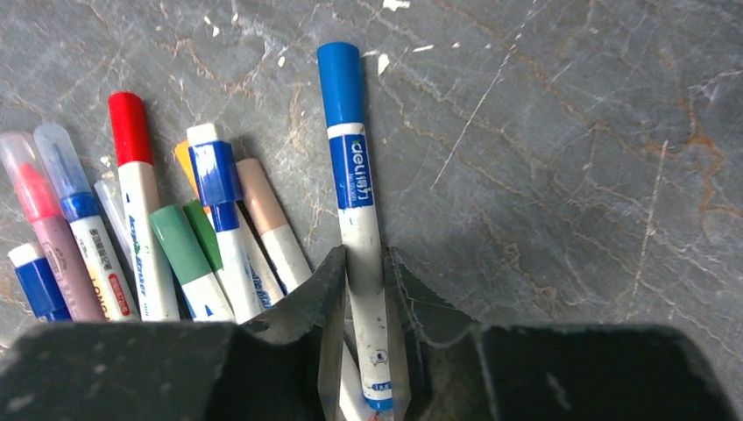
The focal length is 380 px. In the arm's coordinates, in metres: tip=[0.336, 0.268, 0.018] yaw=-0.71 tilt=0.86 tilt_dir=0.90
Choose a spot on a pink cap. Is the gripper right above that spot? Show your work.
Pink cap: pixel (19, 153)
Going straight down, the gripper lands at: (365, 254)
Offset right in the image ≈ -0.146 m
Offset up in the image ≈ 0.042 m
Image right, in the arm's axes = (cos(yaw), sin(yaw)) = (cos(-0.71), sin(-0.71)) = (0.758, -0.652)
Image up, in the arm's axes = (-sin(yaw), cos(yaw)) = (0.652, 0.758)
Move = offset right × image right + offset up × image up = -0.146 × (0.758, -0.652) + 0.042 × (0.652, 0.758) = (-0.083, 0.127) m
Goal = tip + move = (0.336, 0.268) + (-0.083, 0.127) = (0.253, 0.395) m
Distance to move = √((-0.083)² + 0.127²) = 0.152 m
Lined up (within 0.02 m)? 0.152 ≥ 0.02, so no
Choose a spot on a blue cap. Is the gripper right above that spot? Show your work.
Blue cap: pixel (339, 57)
Going straight down, the gripper lands at: (365, 254)
Offset right in the image ≈ -0.009 m
Offset up in the image ≈ 0.074 m
Image right, in the arm's axes = (cos(yaw), sin(yaw)) = (cos(-0.71), sin(-0.71)) = (0.758, -0.652)
Image up, in the arm's axes = (-sin(yaw), cos(yaw)) = (0.652, 0.758)
Move = offset right × image right + offset up × image up = -0.009 × (0.758, -0.652) + 0.074 × (0.652, 0.758) = (0.041, 0.062) m
Goal = tip + move = (0.336, 0.268) + (0.041, 0.062) = (0.377, 0.330) m
Distance to move = √(0.041² + 0.062²) = 0.074 m
Lined up (within 0.02 m)? 0.074 ≥ 0.02, so no
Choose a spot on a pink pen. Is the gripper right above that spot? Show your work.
Pink pen: pixel (29, 180)
Going straight down, the gripper lands at: (365, 254)
Offset right in the image ≈ -0.142 m
Offset up in the image ≈ 0.031 m
Image right, in the arm's axes = (cos(yaw), sin(yaw)) = (cos(-0.71), sin(-0.71)) = (0.758, -0.652)
Image up, in the arm's axes = (-sin(yaw), cos(yaw)) = (0.652, 0.758)
Move = offset right × image right + offset up × image up = -0.142 × (0.758, -0.652) + 0.031 × (0.652, 0.758) = (-0.087, 0.116) m
Goal = tip + move = (0.336, 0.268) + (-0.087, 0.116) = (0.249, 0.384) m
Distance to move = √((-0.087)² + 0.116²) = 0.145 m
Lined up (within 0.02 m)? 0.145 ≥ 0.02, so no
